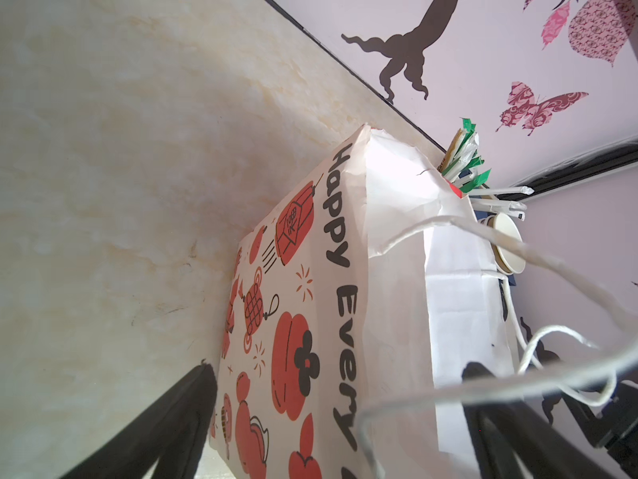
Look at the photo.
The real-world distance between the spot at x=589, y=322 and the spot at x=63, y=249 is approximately 1025 millimetres.
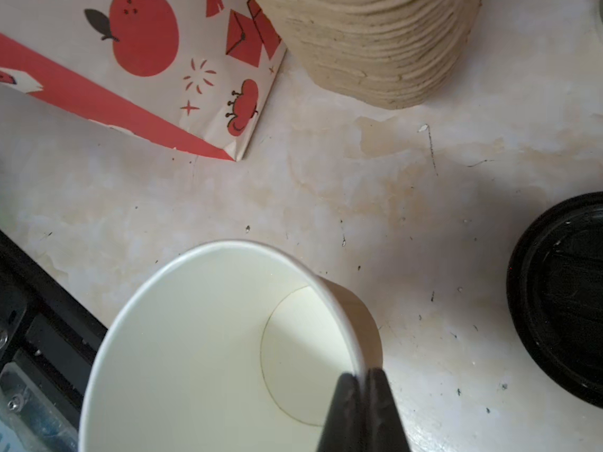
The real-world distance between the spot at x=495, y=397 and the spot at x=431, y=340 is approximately 45 millimetres.
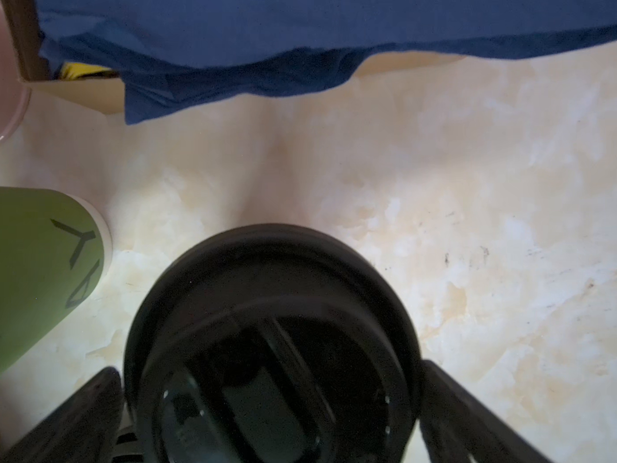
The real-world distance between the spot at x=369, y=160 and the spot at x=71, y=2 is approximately 148 millimetres.
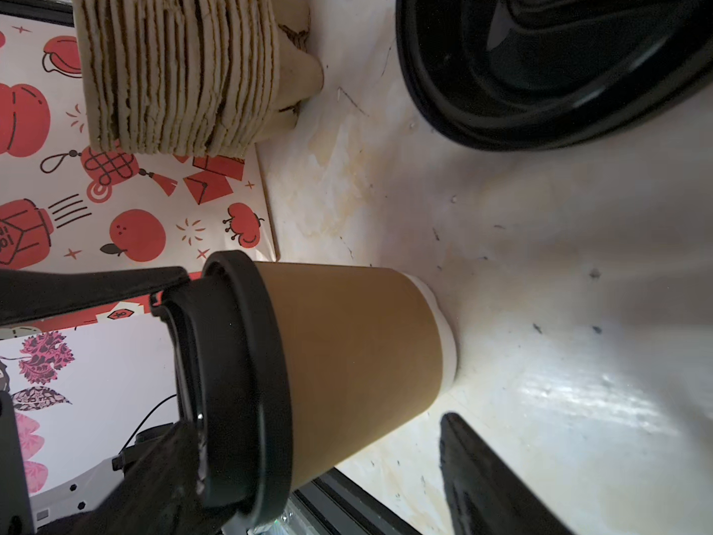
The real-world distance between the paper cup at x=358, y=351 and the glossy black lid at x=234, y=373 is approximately 43 millimetres.
